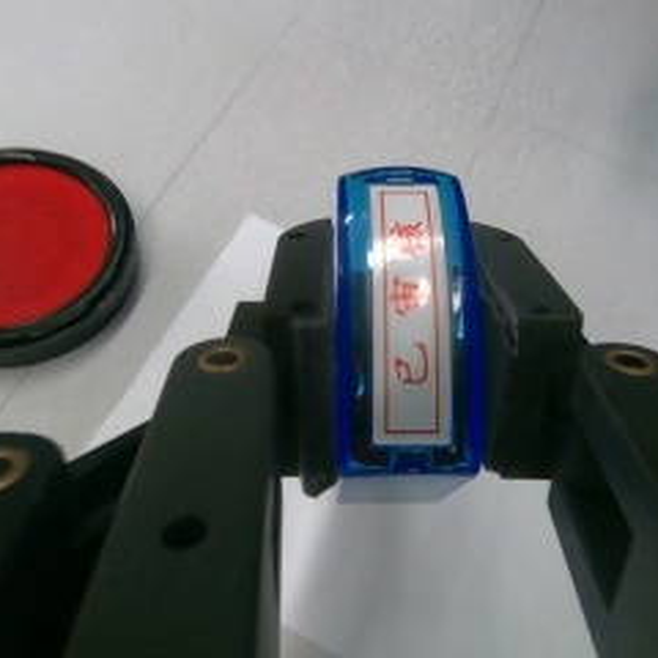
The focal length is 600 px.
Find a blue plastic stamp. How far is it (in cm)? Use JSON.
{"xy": [412, 426], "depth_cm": 9.5}
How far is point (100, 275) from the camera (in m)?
0.168
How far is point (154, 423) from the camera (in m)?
0.067
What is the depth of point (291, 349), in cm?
8.7
